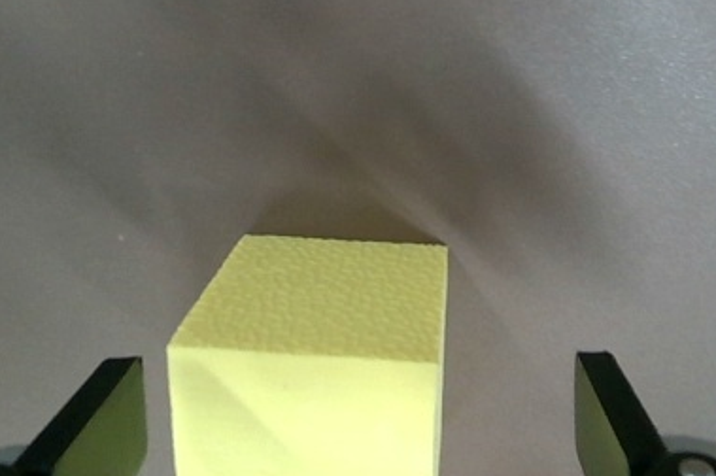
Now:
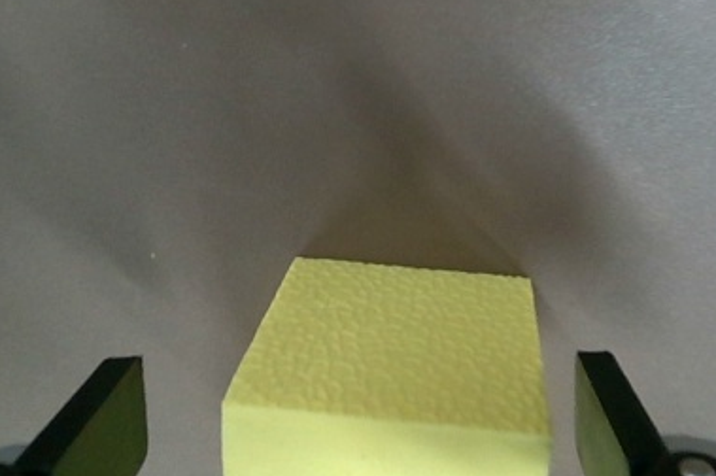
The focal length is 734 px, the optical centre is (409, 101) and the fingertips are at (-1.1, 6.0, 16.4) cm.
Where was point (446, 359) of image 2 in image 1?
[361, 310]
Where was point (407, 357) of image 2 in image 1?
[328, 309]
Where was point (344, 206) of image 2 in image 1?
[286, 188]
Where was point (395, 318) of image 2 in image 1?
[324, 280]
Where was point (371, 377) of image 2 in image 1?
[295, 325]
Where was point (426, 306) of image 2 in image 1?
[351, 270]
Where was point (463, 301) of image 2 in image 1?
[385, 265]
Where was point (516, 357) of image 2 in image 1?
[421, 307]
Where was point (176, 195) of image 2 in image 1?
[142, 182]
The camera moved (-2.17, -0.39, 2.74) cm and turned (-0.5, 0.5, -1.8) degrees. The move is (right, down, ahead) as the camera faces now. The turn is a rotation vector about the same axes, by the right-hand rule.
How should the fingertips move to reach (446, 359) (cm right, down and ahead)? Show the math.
In image 1: (361, 310)
Lens distortion: small
Without the rotation = (361, 310) rotated by (0.5, -0.5, 1.8) degrees = (348, 302)
Parallax in x = 348 - 446 = -98 px
Pixels from centre = 348 - 409 = -61 px
Depth = (focal length × move right - pixels from centre × move ahead) / parallax = (734 × (-2.17) - (-61) × 2.74) / (-98) = (-1592.78 - (-167.14)) / (-98) = -1425.64 / (-98) = 14.5 cm
Right of the camera = (x - centre x) × depth / focal length = (446 - 409) × 14.5 / 734 = 0.7 cm
Down from the camera = (y - centre y) × depth / focal length = (359 - 101) × 14.5 / 734 = 5.1 cm
Offset = (right, down, depth) - fingertips = (0.7, 5.1, 14.5) - (-1.1, 6.0, 16.4) = (1.8, -0.9, -1.9) cm
Between the fingers? maybe
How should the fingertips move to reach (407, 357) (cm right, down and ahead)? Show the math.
In image 1: (328, 309)
Lens distortion: small
Without the rotation = (328, 309) rotated by (0.5, -0.5, 1.8) degrees = (315, 300)
Parallax in x = 315 - 407 = -92 px
Pixels from centre = 315 - 409 = -94 px
Depth = (focal length × move right - pixels from centre × move ahead) / parallax = (734 × (-2.17) - (-94) × 2.74) / (-92) = (-1592.78 - (-257.56)) / (-92) = -1335.22 / (-92) = 14.5 cm
Right of the camera = (x - centre x) × depth / focal length = (407 - 409) × 14.5 / 734 = 0.0 cm
Down from the camera = (y - centre y) × depth / focal length = (357 - 101) × 14.5 / 734 = 5.1 cm
Offset = (right, down, depth) - fingertips = (0.0, 5.1, 14.5) - (-1.1, 6.0, 16.4) = (1.1, -0.9, -1.9) cm
Between the fingers? maybe
